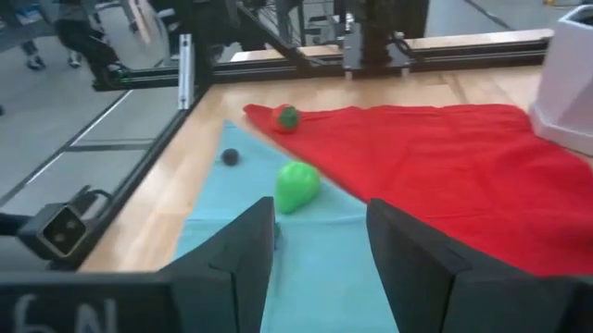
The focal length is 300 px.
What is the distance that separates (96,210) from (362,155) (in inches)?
13.68

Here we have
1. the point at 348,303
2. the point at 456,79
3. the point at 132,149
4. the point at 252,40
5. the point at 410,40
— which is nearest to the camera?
the point at 348,303

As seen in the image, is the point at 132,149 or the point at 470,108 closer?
the point at 470,108

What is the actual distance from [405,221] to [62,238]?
36.6cm

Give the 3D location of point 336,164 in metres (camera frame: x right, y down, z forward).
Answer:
(0.053, -0.001, 0.392)

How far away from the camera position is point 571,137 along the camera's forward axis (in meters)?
0.361

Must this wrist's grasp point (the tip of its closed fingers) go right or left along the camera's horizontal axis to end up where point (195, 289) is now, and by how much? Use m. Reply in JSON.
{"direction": "left", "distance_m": 0.024}

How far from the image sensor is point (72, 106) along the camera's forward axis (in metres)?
2.858

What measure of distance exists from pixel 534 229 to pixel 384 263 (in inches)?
11.02

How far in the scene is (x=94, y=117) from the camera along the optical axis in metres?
2.605

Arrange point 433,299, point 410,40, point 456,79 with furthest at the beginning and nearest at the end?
point 410,40 > point 456,79 > point 433,299

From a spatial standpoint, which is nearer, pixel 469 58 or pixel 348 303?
pixel 348 303

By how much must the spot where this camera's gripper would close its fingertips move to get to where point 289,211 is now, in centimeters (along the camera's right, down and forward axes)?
(-1.8, 3.4, 23.0)

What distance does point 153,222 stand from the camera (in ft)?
1.188

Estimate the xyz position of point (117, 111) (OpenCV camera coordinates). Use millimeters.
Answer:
(-1606, -482, 2670)

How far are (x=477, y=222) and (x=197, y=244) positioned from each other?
0.293 metres

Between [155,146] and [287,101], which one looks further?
[287,101]

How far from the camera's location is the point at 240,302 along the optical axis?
63 mm

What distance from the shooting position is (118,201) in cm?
39.6

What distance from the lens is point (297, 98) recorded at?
565mm

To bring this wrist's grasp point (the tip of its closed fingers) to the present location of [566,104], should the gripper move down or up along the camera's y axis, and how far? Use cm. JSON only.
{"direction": "up", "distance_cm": 8.9}

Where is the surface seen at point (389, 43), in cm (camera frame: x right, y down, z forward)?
(18.3, -23.9, 58.8)

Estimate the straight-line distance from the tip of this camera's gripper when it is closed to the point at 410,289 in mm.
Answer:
39

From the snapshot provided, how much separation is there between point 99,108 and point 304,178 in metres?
3.076

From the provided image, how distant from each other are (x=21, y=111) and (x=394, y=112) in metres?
3.754

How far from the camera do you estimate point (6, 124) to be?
2.702 m

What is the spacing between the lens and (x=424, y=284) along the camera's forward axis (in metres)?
0.072
